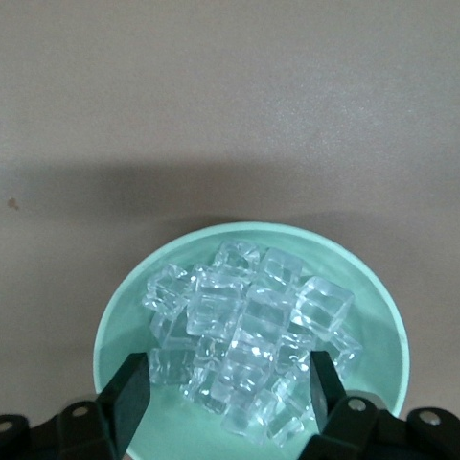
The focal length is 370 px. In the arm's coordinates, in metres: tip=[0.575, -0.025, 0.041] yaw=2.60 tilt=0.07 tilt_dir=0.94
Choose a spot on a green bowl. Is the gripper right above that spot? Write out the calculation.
Green bowl: pixel (177, 428)
Where the gripper would land: (232, 338)
Gap right in the picture ≈ -0.029 m
Gap up in the picture ≈ -0.048 m
Picture right, in the arm's axes = (cos(yaw), sin(yaw)) = (cos(2.60), sin(2.60)) = (-0.857, 0.516)
Picture up, in the arm's axes = (-sin(yaw), cos(yaw)) = (-0.516, -0.857)
Move = gap right × picture right + gap up × picture up = -0.029 × (-0.857, 0.516) + (-0.048) × (-0.516, -0.857) = (0.050, 0.026) m
New position = tip + move = (0.575, -0.025) + (0.050, 0.026) = (0.625, 0.001) m
Distance to move = √(0.050² + 0.026²) = 0.056 m
Lined up (within 0.02 m)? 0.056 ≥ 0.02, so no
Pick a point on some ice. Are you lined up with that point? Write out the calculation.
Ice: pixel (324, 304)
Where the gripper would land: (232, 338)
Gap right in the picture ≈ 0.048 m
Gap up in the picture ≈ 0.017 m
Picture right, in the arm's axes = (cos(yaw), sin(yaw)) = (cos(2.60), sin(2.60)) = (-0.857, 0.516)
Picture up, in the arm's axes = (-sin(yaw), cos(yaw)) = (-0.516, -0.857)
Move = gap right × picture right + gap up × picture up = 0.048 × (-0.857, 0.516) + 0.017 × (-0.516, -0.857) = (-0.050, 0.010) m
New position = tip + move = (0.575, -0.025) + (-0.050, 0.010) = (0.525, -0.015) m
Distance to move = √((-0.050)² + 0.010²) = 0.051 m
Lined up (within 0.02 m)? 0.051 ≥ 0.02, so no
